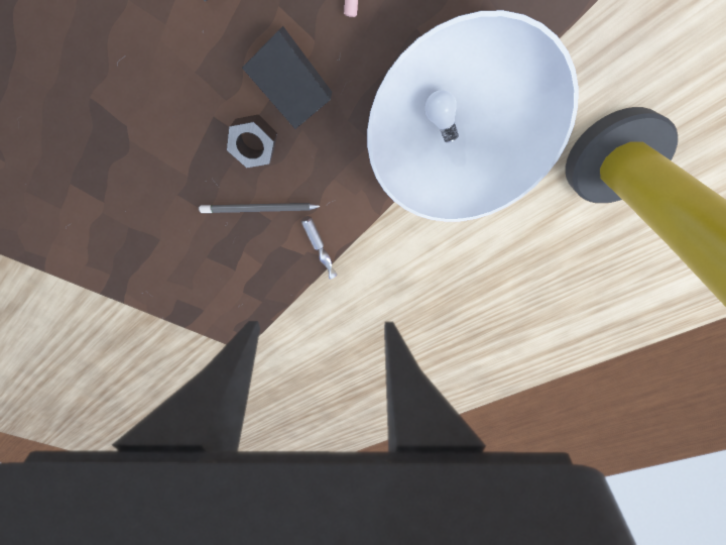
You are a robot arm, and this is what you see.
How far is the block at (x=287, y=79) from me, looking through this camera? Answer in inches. about 11 inches
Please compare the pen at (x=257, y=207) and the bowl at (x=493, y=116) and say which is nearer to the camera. the bowl
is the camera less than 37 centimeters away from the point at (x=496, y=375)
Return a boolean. false
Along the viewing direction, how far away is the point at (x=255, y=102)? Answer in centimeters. about 31 centimeters
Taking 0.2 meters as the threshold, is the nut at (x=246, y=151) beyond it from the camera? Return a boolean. true
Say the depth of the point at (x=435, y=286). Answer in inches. about 18 inches
